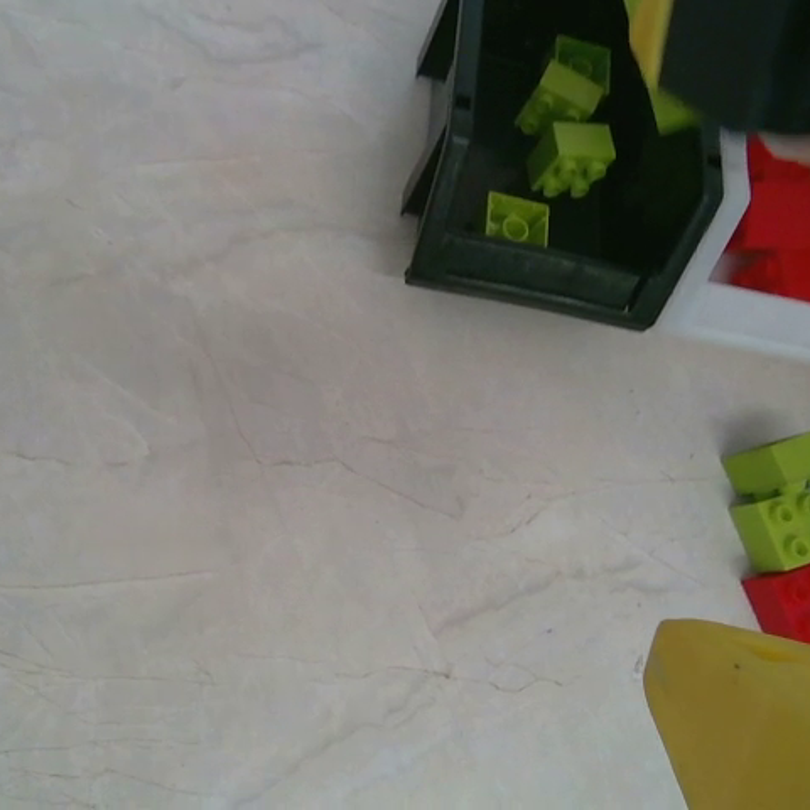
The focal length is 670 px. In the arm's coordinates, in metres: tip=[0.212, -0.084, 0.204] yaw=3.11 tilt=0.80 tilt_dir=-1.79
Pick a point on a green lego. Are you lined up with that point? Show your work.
Green lego: at (572, 156)
Where the gripper would land, going straight down: (225, 641)
Offset right in the image ~ 0.161 m
Offset up in the image ~ 0.226 m
Image right, in the arm's axes = (cos(yaw), sin(yaw)) = (cos(3.11), sin(3.11)) = (-1.000, 0.032)
Image up, in the arm's axes = (-sin(yaw), cos(yaw)) = (-0.032, -1.000)
Move = offset right * image right + offset up * image up = 0.161 * (-1.000, 0.032) + 0.226 * (-0.032, -1.000) = (-0.168, -0.221) m
Target = tip + move = (0.212, -0.084) + (-0.168, -0.221) = (0.044, -0.305) m
Length of the move = sqrt((-0.168)**2 + (-0.221)**2) = 0.278 m
Lined up (within 0.02 m)? 0.278 >= 0.02, so no
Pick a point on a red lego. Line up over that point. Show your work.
Red lego: at (809, 603)
Where the gripper would land, going straight down: (225, 641)
Offset right in the image ~ 0.257 m
Offset up in the image ~ 0.014 m
Image right, in the arm's axes = (cos(yaw), sin(yaw)) = (cos(3.11), sin(3.11)) = (-1.000, 0.032)
Image up, in the arm's axes = (-sin(yaw), cos(yaw)) = (-0.032, -1.000)
Move = offset right * image right + offset up * image up = 0.257 * (-1.000, 0.032) + 0.014 * (-0.032, -1.000) = (-0.257, -0.006) m
Target = tip + move = (0.212, -0.084) + (-0.257, -0.006) = (-0.045, -0.090) m
Length of the move = sqrt((-0.257)**2 + (-0.006)**2) = 0.257 m
Lined up before moving (within 0.02 m)? 0.257 >= 0.02, so no
